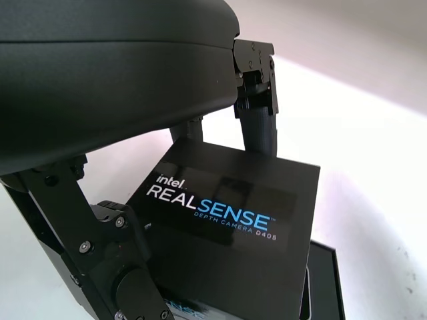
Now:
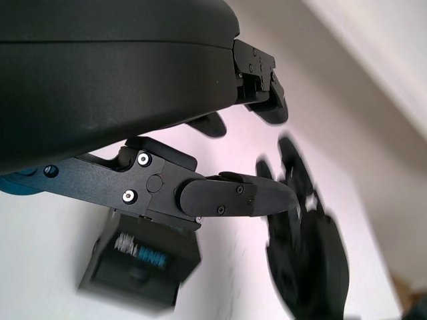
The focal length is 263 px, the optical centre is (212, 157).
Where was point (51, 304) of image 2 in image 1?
out of view
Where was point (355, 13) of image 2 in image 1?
out of view
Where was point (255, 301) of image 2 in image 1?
out of view
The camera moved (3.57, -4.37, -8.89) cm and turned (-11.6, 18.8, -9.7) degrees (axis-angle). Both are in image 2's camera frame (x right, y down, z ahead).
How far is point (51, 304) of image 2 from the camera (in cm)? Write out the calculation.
Same point in image 1: out of view, so can't triangulate
Estimated depth ≈ 22.1 cm
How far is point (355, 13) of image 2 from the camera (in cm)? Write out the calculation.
Same point in image 1: out of view, so can't triangulate
Estimated depth ≈ 43.9 cm
